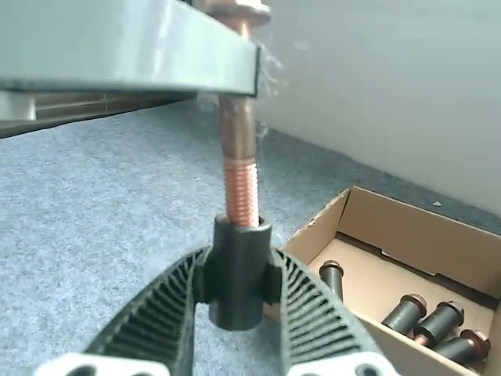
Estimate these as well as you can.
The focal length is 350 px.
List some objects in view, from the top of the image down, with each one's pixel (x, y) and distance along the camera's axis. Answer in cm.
- copper bolt: [238, 128], 10.5 cm
- cardboard box: [387, 249], 34.0 cm
- copper bolt: [328, 263], 30.4 cm
- copper bolt: [417, 299], 27.1 cm
- copper bolt: [422, 340], 25.0 cm
- copper bolt: [480, 341], 24.4 cm

